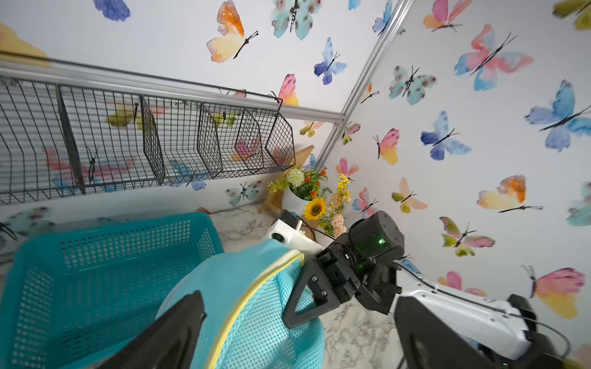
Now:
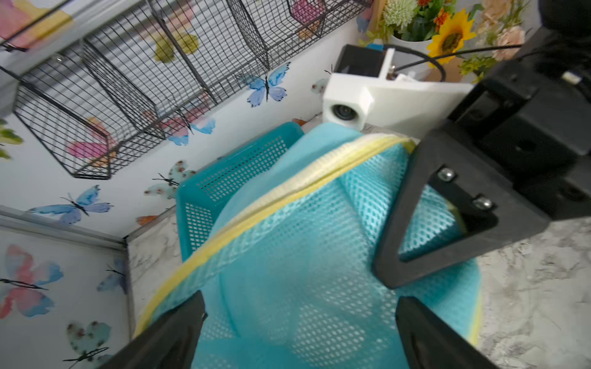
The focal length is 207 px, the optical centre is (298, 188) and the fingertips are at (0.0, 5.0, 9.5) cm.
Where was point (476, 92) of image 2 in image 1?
[325, 251]
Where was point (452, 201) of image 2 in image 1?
[313, 292]
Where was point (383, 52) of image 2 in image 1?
[298, 220]
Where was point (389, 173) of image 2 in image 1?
[293, 273]
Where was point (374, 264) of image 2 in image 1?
[283, 316]
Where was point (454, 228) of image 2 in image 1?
[312, 303]
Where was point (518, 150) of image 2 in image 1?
[334, 274]
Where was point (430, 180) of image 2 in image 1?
[309, 280]
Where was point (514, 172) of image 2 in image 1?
[332, 283]
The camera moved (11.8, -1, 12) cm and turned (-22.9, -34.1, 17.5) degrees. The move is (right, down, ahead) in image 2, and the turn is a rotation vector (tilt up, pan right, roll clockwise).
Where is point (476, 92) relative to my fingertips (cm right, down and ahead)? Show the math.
In image 1: (325, 251)
Lens distortion: small, but non-square pixels can throw off triangulation
Depth by eye ~ 10.1 cm
Right of the camera ~ 8.7 cm
Down from the camera ~ -4.4 cm
Offset = (right, down, depth) - fingertips = (8.7, -4.4, 10.1) - (0.0, 5.0, 9.5) = (8.7, -9.4, 0.6) cm
Between the fingers? no
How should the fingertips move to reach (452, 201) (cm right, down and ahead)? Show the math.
In image 1: (313, 292)
Lens distortion: small, but non-square pixels can throw off triangulation
Depth by eye ~ 11.1 cm
Right of the camera = (x - centre x) * depth / focal length = (452 - 298) * 11.1 / 207 = 8.3 cm
Down from the camera = (y - centre y) * depth / focal length = (201 - 188) * 11.1 / 207 = 0.7 cm
Offset = (right, down, depth) - fingertips = (8.3, 0.7, 11.1) - (0.0, 5.0, 9.5) = (8.3, -4.3, 1.6) cm
Between the fingers? no
